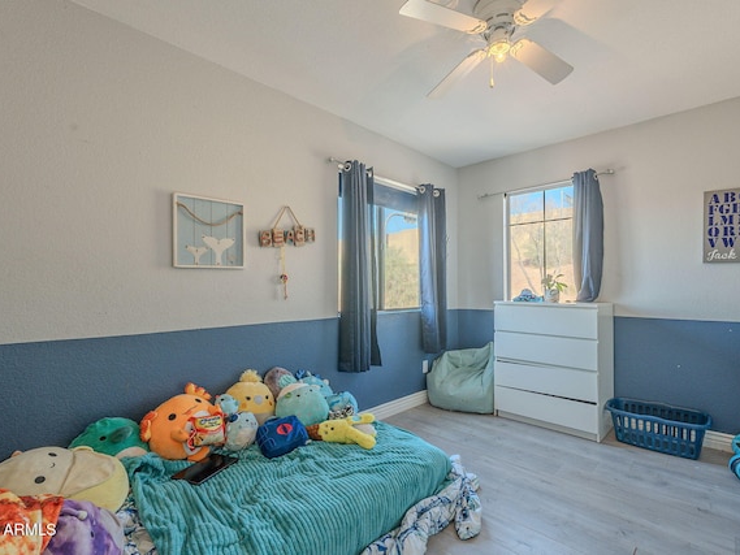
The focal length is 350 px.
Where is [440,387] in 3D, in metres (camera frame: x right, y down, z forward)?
(0.67, 1.04, 3.24)

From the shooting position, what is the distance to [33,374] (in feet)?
5.04

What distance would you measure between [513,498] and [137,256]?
7.73 feet

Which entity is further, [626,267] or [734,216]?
[626,267]

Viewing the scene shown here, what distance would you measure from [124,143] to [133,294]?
758mm

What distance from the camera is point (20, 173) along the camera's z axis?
1522 millimetres

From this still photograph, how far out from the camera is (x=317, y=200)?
2.57 metres

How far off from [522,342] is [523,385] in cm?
36

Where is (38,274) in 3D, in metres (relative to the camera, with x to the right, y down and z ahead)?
(-1.45, -0.01, 1.56)

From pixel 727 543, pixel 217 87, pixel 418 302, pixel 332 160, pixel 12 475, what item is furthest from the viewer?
pixel 418 302

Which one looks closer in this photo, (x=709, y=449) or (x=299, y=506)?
(x=299, y=506)

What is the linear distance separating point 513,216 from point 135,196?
3.11 meters

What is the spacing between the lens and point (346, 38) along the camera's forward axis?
1809 millimetres

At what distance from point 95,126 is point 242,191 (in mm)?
739

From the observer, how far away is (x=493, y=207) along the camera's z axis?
353 cm

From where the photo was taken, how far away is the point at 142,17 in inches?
67.9

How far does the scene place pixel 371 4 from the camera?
158cm

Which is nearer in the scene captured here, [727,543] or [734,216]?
[727,543]

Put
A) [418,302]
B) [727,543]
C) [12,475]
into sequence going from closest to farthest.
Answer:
[12,475] < [727,543] < [418,302]

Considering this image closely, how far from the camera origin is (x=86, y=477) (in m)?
1.28

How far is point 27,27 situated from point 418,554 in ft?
9.15

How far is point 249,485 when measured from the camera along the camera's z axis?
1.49 meters

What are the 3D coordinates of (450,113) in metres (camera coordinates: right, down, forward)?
(0.61, -1.23, 2.59)
